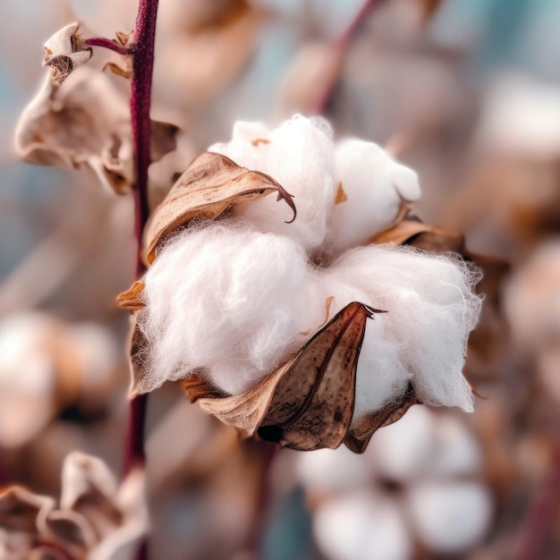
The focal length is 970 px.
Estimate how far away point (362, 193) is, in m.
0.24
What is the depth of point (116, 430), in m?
0.37
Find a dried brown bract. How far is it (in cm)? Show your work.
Position in the image: (87, 129)
Edge pixels: (22, 113), (171, 150)
Span in pixels = √((171 - 22)² + (150 - 113)²) = 154 px
True span ≈ 4.1 cm
Distance = focal length · true span / span in pixels = 970 · 4.1 / 154 = 25.8 cm
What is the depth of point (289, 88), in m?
0.36
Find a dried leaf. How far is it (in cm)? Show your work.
Position in the image: (303, 390)
Edge pixels: (244, 435), (377, 311)
Span in pixels = √((377 - 244)² + (435 - 311)²) = 182 px
True span ≈ 3.8 cm
Distance = focal length · true span / span in pixels = 970 · 3.8 / 182 = 20.3 cm
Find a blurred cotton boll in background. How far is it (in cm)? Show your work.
Position in the image: (400, 492)
Edge pixels: (312, 510), (484, 474)
Span in pixels = √((484 - 312)² + (510 - 474)²) = 176 px
True span ≈ 6.5 cm
Distance = focal length · true span / span in pixels = 970 · 6.5 / 176 = 35.8 cm
